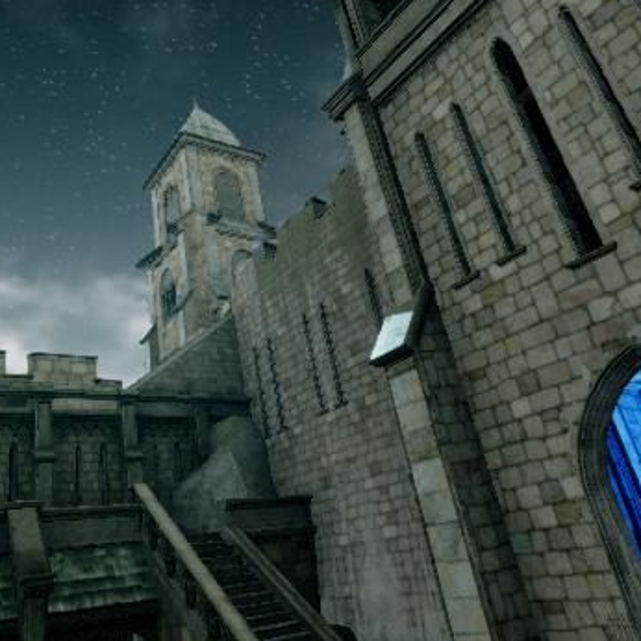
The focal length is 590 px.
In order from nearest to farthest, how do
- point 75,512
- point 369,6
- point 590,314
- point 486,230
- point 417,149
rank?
point 590,314
point 486,230
point 417,149
point 75,512
point 369,6

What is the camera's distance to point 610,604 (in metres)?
9.40

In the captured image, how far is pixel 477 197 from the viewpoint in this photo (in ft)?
38.3

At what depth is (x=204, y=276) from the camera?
1164 inches

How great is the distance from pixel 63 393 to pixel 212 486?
577cm

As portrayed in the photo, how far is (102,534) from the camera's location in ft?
48.4

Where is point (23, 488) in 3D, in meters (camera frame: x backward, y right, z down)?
(-16.71, -8.93, 5.03)

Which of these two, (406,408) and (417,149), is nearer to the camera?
(406,408)

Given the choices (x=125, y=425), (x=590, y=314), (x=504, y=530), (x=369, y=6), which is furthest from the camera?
(x=125, y=425)

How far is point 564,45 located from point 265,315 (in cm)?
1430

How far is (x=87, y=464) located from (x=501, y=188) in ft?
47.6

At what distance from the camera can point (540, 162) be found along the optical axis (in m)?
10.8

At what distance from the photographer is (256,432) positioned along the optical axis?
21201mm

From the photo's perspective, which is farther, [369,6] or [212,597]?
[369,6]

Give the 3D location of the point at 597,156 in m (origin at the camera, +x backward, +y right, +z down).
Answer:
(-10.04, 4.19, -2.59)

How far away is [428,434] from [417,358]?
1.31 metres

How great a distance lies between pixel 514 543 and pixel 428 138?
25.4 feet

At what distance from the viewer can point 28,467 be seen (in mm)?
17016

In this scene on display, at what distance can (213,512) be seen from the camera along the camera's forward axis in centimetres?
1927

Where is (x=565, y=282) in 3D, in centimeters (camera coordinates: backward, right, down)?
(-1026, 377, -64)

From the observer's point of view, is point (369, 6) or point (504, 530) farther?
point (369, 6)

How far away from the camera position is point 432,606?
49.3ft

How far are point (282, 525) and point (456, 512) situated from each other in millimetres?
9298
